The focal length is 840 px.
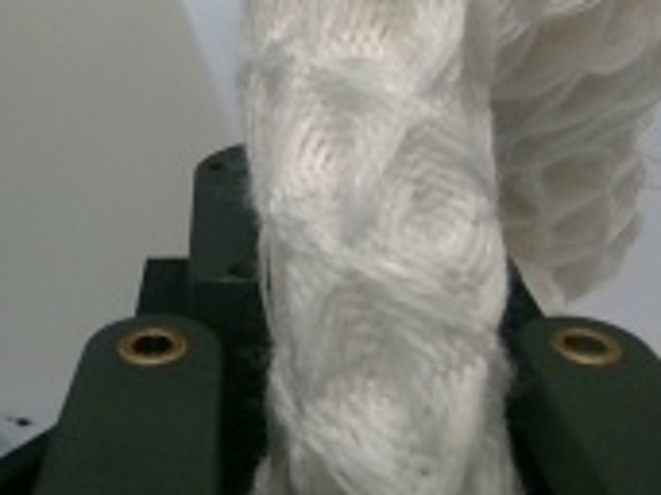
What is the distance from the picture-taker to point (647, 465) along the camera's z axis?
64 mm

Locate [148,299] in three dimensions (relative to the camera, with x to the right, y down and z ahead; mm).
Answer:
(-20, 6, 90)

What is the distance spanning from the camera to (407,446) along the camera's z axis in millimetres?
68

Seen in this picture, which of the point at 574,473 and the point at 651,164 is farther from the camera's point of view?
the point at 651,164

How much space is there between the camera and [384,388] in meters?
0.07

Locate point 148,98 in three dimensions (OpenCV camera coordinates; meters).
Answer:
(-0.032, -0.026, 0.144)

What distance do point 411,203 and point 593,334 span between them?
2.4cm

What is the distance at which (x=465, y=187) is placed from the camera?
0.07m

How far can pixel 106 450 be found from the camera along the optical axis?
0.205 ft

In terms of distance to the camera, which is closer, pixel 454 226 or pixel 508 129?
pixel 454 226

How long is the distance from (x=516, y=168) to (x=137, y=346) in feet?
0.19

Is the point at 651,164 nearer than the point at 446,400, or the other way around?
the point at 446,400

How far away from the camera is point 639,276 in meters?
0.19

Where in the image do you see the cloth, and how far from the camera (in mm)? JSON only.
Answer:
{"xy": [438, 152], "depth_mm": 70}

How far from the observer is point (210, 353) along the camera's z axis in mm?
75

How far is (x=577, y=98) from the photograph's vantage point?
0.10 metres

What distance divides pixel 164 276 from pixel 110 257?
6.3 cm
